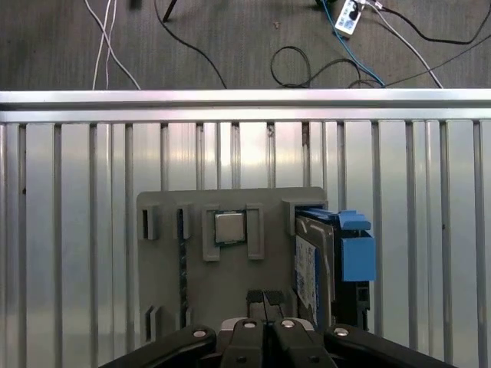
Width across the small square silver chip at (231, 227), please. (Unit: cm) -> 3.1 centimetres or so.
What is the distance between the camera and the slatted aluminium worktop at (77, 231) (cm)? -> I'd say 33.9 centimetres.
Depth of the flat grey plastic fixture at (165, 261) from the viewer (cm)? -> Roughly 33.0 centimetres.
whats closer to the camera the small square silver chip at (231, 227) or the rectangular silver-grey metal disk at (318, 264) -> That's the rectangular silver-grey metal disk.
